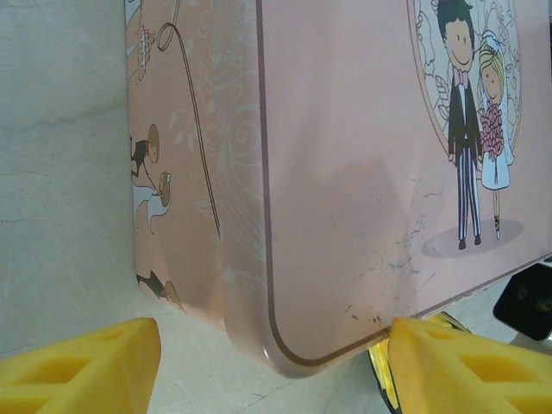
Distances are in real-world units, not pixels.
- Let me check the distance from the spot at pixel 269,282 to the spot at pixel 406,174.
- Around 2.2in, point to point.
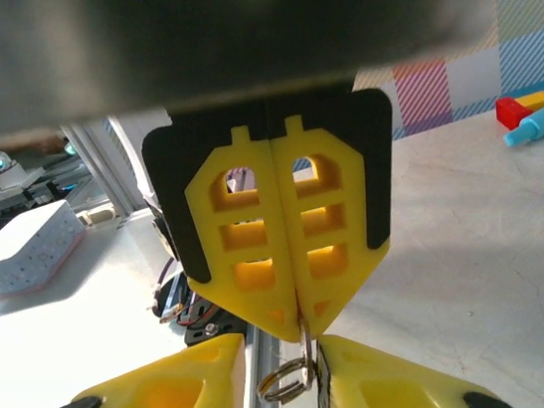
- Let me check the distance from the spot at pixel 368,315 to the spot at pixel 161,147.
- Around 13.2in, point to point.
